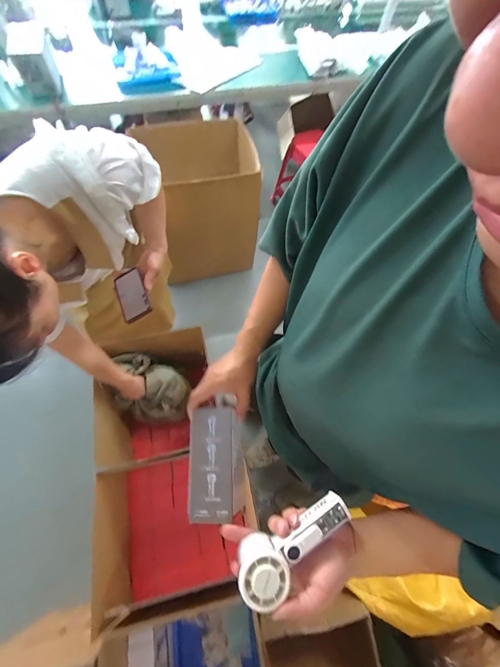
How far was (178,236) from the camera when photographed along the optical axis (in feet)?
4.024

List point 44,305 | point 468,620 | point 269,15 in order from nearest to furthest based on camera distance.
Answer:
point 44,305 < point 468,620 < point 269,15

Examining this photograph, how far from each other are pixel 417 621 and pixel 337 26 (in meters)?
2.903

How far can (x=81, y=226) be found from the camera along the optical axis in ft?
1.660

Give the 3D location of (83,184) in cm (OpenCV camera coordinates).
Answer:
(-27.0, -24.2, 45.9)

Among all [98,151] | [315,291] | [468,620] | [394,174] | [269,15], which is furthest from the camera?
[269,15]

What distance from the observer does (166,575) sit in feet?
2.861

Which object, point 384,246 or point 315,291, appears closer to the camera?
point 384,246

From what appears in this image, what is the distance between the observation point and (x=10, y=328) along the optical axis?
0.346 m

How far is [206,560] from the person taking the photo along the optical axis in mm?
850

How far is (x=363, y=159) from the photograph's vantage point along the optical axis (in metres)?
0.259

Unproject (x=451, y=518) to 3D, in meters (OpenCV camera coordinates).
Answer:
(0.192, 0.176, 0.270)

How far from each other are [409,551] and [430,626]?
2.630ft

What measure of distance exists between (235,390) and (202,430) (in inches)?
3.29

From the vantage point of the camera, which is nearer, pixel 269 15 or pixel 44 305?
pixel 44 305

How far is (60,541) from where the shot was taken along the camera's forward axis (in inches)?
54.48

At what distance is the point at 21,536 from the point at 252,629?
1132mm

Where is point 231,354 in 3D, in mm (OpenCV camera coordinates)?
(-34, 38, 500)

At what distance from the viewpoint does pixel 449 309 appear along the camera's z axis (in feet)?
0.668

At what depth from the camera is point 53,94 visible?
133.8 centimetres

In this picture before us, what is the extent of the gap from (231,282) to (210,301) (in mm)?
174

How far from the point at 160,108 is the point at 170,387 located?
1.343 metres

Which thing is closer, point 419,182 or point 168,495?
point 419,182
